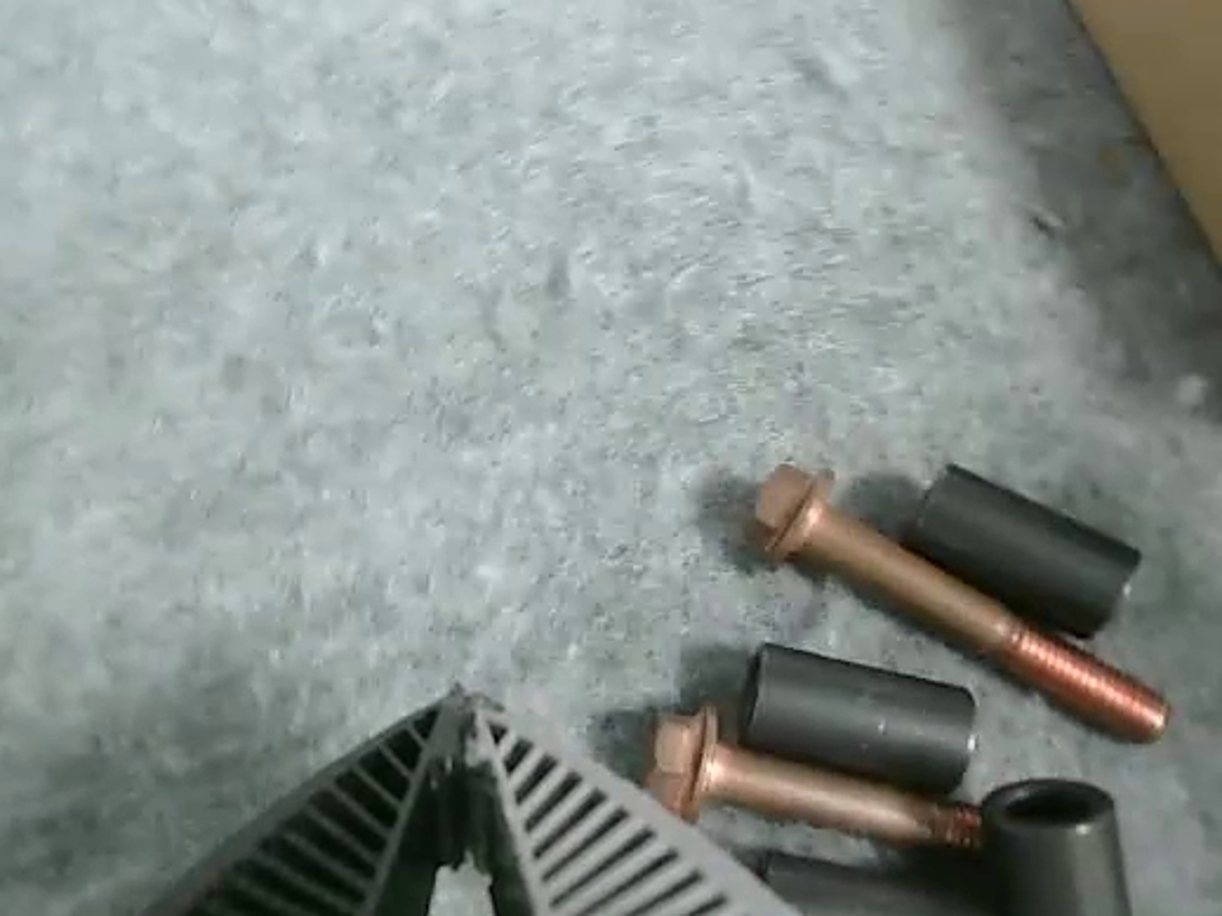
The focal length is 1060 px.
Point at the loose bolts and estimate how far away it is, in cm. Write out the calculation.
Location: (947, 601)
Edges: (759, 497), (1166, 710)
Apparent span = sqrt((1166 - 759)^2 + (710 - 497)^2) = 459 px
Actual span: about 7.2 cm
Depth = focal length * actual span / apparent span = 1060 * 7.2 / 459 = 16.6 cm
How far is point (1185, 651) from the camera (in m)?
0.179
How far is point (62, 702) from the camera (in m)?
0.190
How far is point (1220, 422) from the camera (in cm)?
19.4
